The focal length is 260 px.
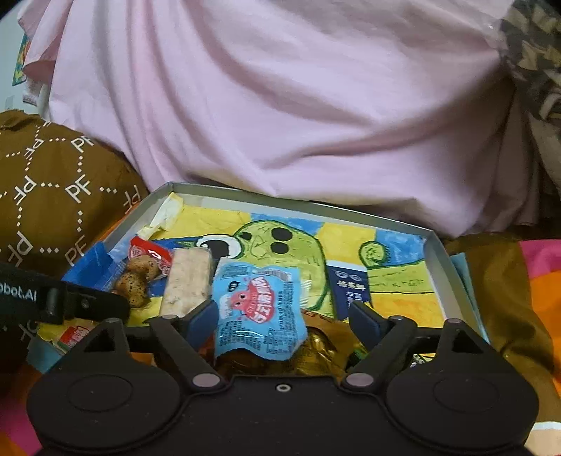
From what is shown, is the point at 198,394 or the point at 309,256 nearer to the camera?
the point at 198,394

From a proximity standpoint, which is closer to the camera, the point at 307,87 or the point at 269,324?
the point at 269,324

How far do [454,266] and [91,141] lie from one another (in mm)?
444

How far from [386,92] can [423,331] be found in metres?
0.29

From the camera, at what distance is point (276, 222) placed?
1.020ft

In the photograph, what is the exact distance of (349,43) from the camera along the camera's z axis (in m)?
0.26

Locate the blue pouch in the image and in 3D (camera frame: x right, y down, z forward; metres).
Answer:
(258, 309), at (-0.016, 0.042, 0.161)

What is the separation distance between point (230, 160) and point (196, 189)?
0.06m

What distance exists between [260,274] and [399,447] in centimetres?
16.4

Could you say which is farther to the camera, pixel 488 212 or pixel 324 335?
pixel 488 212

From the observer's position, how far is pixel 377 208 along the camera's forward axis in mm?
303

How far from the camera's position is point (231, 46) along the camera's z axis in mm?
260

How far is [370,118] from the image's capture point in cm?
26.9

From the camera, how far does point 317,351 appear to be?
14.6 centimetres

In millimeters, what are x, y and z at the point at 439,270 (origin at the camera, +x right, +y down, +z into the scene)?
(176, 32, 259)

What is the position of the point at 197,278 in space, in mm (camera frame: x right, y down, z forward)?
(-66, 28, 194)

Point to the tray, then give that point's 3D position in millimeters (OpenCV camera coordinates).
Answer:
(435, 253), at (181, 13, 276)

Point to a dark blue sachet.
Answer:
[351,289]

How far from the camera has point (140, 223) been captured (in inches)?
10.24

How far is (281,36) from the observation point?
25.7 centimetres
